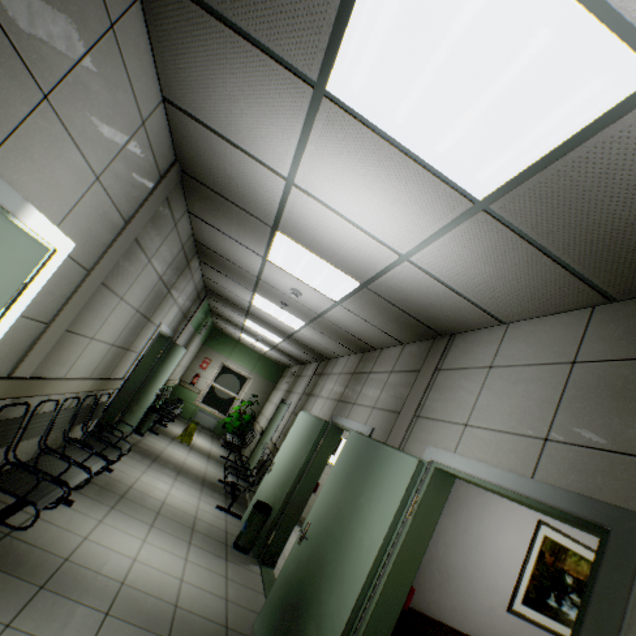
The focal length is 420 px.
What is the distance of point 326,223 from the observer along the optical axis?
329cm

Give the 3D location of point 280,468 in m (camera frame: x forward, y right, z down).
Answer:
(6.79, -0.56, 2.42)

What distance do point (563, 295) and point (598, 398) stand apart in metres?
0.70

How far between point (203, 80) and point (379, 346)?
4.09 meters

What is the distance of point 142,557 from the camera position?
437cm

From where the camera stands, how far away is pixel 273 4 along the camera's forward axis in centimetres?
175

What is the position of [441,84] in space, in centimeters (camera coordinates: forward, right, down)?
(163, 50, -94)

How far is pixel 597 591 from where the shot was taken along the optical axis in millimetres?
1522

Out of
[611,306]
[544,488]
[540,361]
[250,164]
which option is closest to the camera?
[544,488]

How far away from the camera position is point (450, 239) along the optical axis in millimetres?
2565

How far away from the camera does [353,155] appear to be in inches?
92.3

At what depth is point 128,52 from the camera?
7.70 feet

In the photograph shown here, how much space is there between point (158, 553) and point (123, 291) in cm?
279

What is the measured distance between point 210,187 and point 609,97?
3221mm

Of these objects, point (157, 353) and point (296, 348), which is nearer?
point (157, 353)

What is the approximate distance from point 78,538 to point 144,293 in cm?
258

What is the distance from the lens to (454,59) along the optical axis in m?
1.51

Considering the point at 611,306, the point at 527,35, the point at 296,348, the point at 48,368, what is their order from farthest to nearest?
the point at 296,348 → the point at 48,368 → the point at 611,306 → the point at 527,35

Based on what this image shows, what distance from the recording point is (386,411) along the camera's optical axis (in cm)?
454

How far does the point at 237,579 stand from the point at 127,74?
5048 millimetres

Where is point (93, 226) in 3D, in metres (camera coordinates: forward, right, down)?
(3.11, -1.57, -0.65)

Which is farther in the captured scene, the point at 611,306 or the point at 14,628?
the point at 14,628

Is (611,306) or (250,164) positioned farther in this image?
(250,164)
